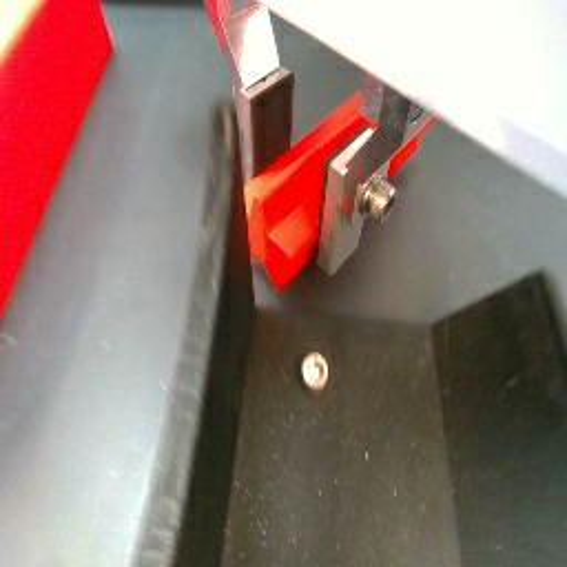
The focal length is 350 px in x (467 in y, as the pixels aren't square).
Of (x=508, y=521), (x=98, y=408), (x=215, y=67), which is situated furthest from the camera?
(x=215, y=67)

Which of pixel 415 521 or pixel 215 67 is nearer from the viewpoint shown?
pixel 415 521

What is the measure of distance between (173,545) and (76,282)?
126mm

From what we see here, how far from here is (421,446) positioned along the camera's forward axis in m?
0.115

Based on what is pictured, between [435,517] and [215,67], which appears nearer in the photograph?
[435,517]

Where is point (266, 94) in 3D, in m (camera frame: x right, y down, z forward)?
(-0.004, -0.057, 0.136)

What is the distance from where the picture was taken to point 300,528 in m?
0.105

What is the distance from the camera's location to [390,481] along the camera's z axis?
0.111m

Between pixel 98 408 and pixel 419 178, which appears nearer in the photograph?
pixel 98 408

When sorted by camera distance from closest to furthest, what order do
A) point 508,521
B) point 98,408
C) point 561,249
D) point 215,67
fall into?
point 508,521 → point 98,408 → point 561,249 → point 215,67

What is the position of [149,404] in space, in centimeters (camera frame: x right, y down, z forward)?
(-4.8, 3.4, 13.1)

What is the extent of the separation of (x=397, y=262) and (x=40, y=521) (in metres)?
0.155

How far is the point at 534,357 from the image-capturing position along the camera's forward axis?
0.336ft

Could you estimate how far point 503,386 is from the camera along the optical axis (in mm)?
107

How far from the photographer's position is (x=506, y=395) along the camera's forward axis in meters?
0.106

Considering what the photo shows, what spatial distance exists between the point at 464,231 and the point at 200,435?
14.8 cm

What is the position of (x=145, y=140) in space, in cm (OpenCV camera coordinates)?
(-7.7, -6.4, 20.2)

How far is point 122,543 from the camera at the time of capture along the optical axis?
11.0 centimetres

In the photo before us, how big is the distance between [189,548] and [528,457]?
9.2cm

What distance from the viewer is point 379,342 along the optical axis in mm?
133

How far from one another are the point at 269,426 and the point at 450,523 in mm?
60

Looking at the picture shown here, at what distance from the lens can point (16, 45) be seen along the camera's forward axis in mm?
159

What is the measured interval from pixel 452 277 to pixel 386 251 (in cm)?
3.0
